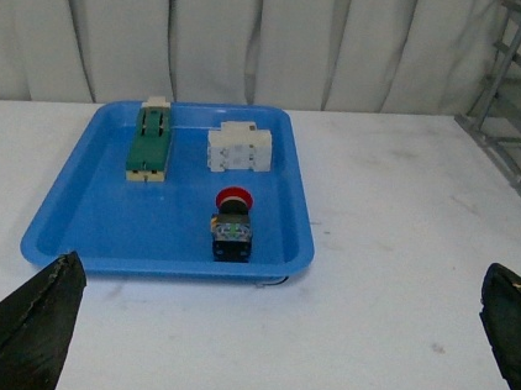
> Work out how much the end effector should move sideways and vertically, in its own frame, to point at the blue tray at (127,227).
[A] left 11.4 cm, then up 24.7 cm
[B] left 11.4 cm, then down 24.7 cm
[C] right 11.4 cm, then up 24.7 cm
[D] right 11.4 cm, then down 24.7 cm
B
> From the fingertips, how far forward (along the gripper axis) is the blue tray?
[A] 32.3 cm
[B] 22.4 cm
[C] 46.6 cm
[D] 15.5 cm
A
